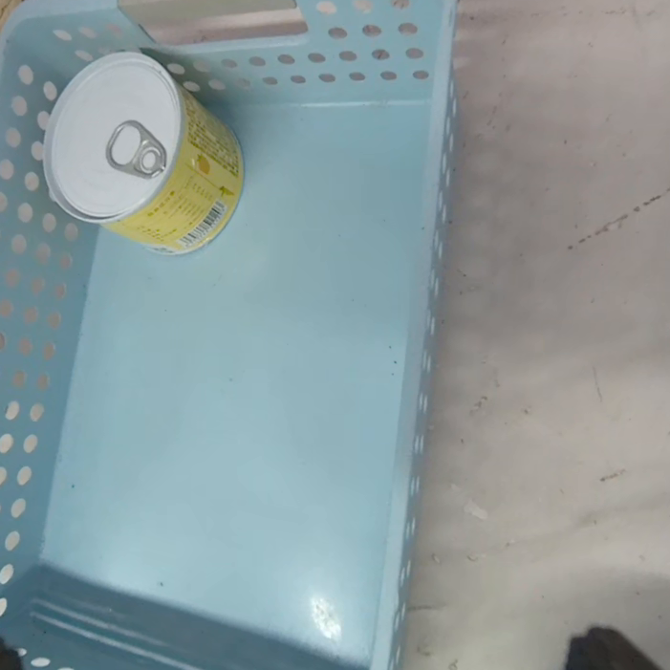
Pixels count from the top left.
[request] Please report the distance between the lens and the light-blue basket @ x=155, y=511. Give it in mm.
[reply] Approximately 317 mm.
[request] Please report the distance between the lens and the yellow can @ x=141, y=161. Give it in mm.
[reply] Approximately 283 mm.
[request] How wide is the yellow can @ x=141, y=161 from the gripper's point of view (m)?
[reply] Around 0.066 m across.
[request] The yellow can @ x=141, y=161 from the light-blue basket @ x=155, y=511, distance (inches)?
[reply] Around 6.2 in, point to point.
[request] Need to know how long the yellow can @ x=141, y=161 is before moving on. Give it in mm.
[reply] Around 93 mm, longest side.
